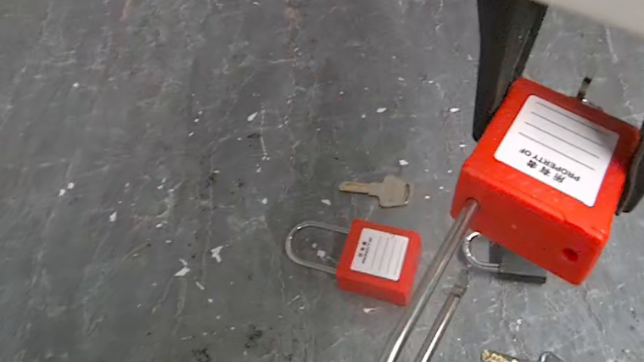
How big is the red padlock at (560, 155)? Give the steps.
Real size ≈ 4.6 cm
Opposite edges: (510, 249), (588, 105)
Size in the image = √((588 - 510)² + (249 - 105)²) = 164 px
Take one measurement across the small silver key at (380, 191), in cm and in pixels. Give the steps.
Real size ≈ 5.0 cm
Opposite edges: (340, 191), (411, 191)
Size in the image = 411 - 340 = 71 px
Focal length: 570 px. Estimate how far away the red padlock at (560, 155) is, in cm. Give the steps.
Distance from the camera = focal length · real size / size in the image = 570 · 4.6 / 164 = 16.0 cm
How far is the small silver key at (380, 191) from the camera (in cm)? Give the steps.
Distance from the camera = focal length · real size / size in the image = 570 · 5.0 / 71 = 40.1 cm
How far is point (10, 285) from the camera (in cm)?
39.4
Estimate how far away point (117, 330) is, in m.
0.363
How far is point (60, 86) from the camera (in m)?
0.514
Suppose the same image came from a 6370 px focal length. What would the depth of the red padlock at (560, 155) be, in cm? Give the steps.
Distance from the camera = focal length · real size / size in the image = 6370 · 4.6 / 164 = 178.7 cm
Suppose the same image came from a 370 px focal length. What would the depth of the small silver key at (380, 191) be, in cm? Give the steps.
Distance from the camera = focal length · real size / size in the image = 370 · 5.0 / 71 = 26.1 cm
